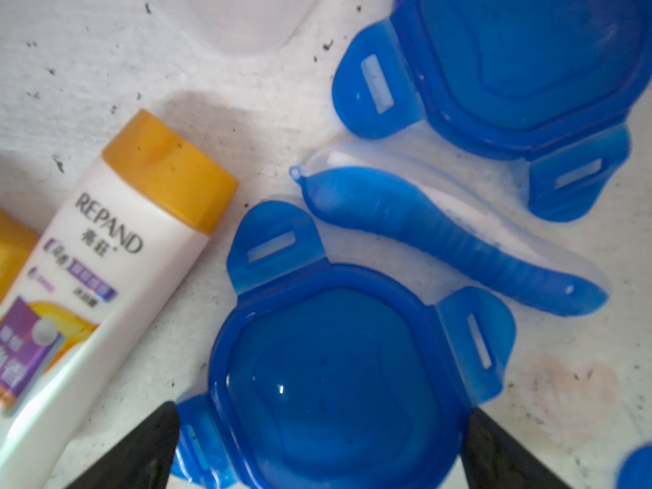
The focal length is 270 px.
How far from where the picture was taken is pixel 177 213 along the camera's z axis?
0.079 meters

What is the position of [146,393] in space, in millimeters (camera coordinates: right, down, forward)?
(-68, 53, 99)

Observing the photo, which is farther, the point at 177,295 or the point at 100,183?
the point at 177,295

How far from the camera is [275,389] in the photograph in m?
0.092

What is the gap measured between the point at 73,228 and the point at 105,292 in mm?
20

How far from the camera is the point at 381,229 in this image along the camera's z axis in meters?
0.095

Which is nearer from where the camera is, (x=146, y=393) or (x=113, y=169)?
(x=113, y=169)

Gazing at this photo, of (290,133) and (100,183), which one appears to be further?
(290,133)

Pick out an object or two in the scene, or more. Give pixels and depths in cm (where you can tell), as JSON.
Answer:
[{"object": "smooth white bottle", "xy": [100, 276], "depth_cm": 7.5}, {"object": "ribbed blue toothbrush", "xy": [460, 241], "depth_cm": 9.2}, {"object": "glossy blue lid", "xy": [311, 338]}]

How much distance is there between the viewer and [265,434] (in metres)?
0.092

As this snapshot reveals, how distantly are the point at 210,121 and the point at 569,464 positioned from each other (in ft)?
0.598

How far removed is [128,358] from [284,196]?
0.270 ft

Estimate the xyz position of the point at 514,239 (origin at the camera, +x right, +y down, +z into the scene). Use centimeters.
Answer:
(6.3, -0.1, 9.4)

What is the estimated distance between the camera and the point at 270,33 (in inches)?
3.96

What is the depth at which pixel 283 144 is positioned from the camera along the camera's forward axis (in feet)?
0.332

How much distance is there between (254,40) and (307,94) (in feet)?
0.086

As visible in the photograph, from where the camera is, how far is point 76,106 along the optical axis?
0.098 meters

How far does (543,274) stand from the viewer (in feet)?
0.303
